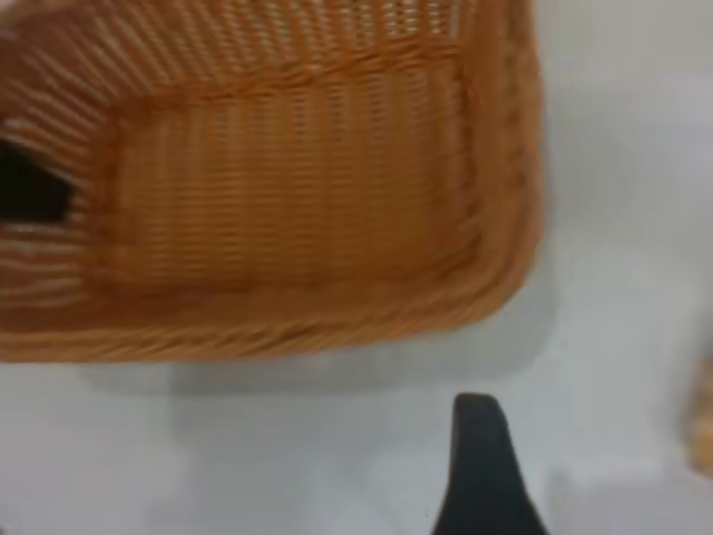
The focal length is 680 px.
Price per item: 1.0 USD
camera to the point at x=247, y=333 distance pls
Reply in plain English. The camera's distance to the point at x=247, y=333 comes out to 27.2 cm.
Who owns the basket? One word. Unknown
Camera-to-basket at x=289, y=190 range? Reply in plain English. The distance between the lens and the basket at x=289, y=190 is 42.0 cm.
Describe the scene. A brown woven basket with nothing visible inside sits on a pale, smooth surface. Dark gripper parts show at the left and bottom edges. A tan object is partly visible at the right edge.
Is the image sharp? No, it's blurry.
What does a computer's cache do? It keeps frequently used data close at hand so it can be accessed faster.
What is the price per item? 1.0 USD
